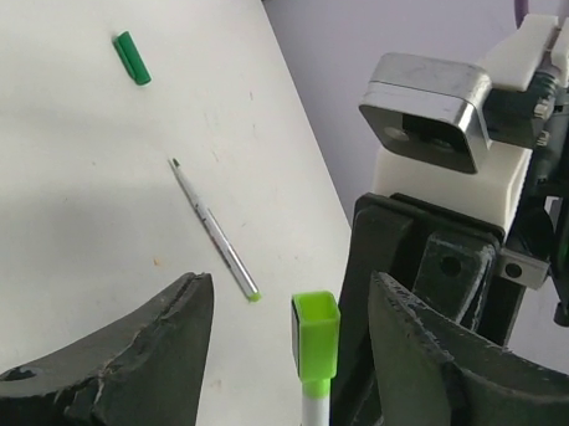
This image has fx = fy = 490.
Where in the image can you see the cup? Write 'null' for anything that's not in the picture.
null
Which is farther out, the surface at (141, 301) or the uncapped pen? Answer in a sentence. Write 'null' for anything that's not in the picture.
Between the surface at (141, 301) and the uncapped pen, the one lying at greater depth is the uncapped pen.
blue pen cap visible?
no
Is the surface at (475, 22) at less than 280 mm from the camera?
no
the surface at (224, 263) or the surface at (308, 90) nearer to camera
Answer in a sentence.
Comparing the surface at (224, 263) and the surface at (308, 90), the smaller distance from the camera belongs to the surface at (224, 263).
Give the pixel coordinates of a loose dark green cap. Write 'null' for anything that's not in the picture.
(133, 60)
